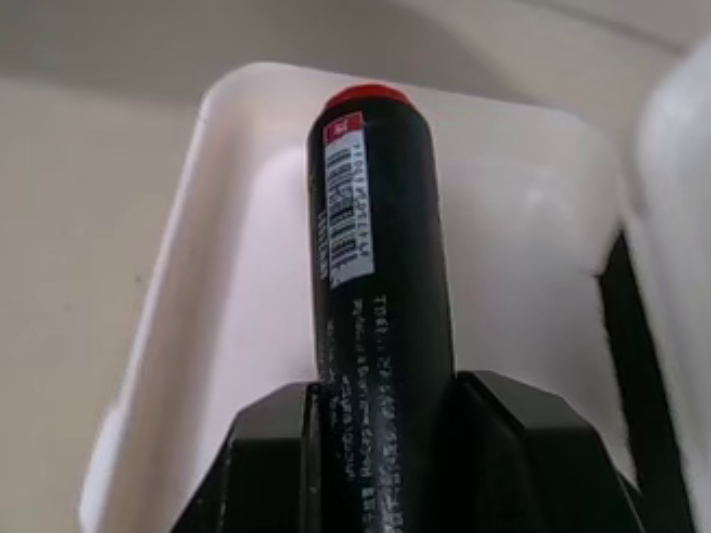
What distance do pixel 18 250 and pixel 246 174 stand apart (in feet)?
0.15

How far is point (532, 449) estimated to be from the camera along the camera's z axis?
0.243 ft

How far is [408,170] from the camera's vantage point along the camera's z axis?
0.11 m

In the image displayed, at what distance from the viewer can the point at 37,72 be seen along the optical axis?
194 mm

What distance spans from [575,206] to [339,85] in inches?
2.21

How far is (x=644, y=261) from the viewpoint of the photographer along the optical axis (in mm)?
172

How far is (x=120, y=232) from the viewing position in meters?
0.16

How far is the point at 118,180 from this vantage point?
17.4 cm

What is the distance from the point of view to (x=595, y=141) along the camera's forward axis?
0.19 m

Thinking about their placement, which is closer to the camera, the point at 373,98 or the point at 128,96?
the point at 373,98

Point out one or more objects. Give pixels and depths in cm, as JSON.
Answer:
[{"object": "red marker", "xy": [378, 401], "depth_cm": 9.1}]

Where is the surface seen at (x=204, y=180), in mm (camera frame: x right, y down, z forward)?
(-27, -15, 156)

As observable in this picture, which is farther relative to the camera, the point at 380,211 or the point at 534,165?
the point at 534,165

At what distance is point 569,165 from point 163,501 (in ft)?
0.36

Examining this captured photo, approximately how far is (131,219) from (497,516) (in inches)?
4.37

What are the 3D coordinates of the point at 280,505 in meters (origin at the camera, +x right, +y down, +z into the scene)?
(-0.006, 0.020, 0.069)

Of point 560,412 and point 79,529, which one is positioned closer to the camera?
point 560,412

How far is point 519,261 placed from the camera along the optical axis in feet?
0.57
